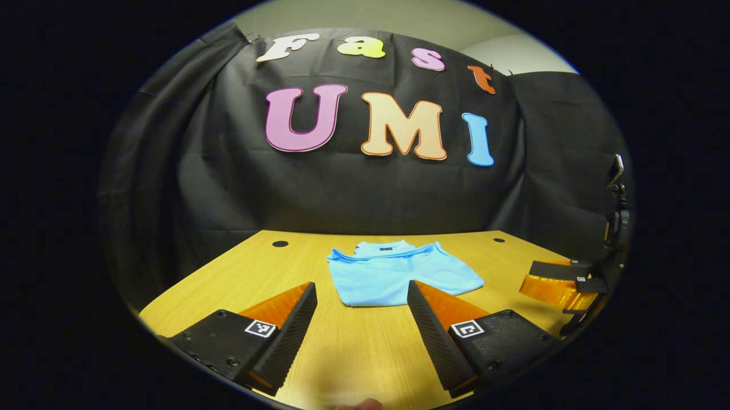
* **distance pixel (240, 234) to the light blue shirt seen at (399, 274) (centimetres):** 60.9
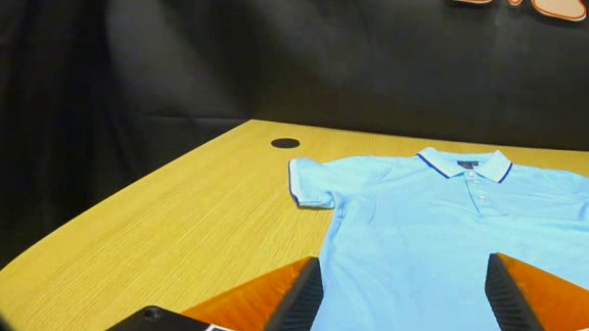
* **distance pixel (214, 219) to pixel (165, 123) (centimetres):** 47.2
